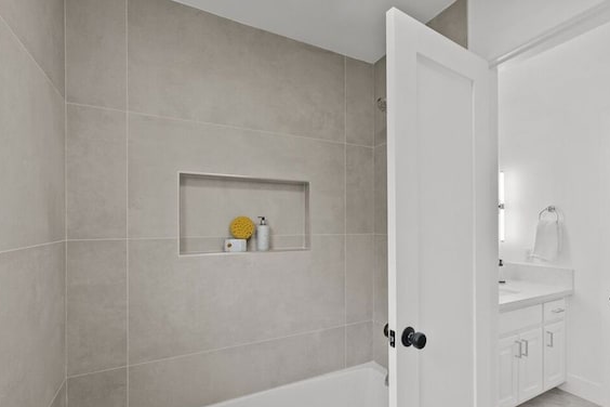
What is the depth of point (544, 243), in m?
2.721
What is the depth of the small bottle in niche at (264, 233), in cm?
187.1
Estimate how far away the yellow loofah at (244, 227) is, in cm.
181.7
